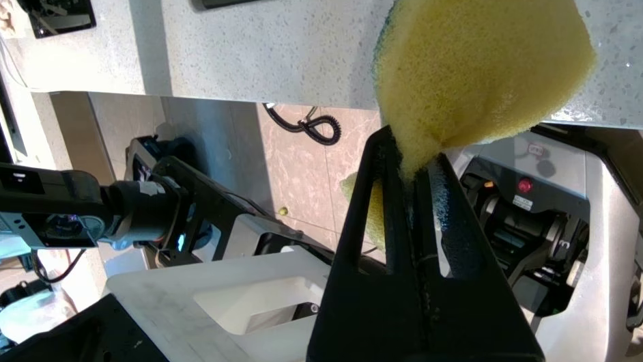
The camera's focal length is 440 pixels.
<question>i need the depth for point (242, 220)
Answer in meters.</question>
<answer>Approximately 0.592 m.</answer>
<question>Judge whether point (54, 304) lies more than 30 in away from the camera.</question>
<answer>Yes.</answer>
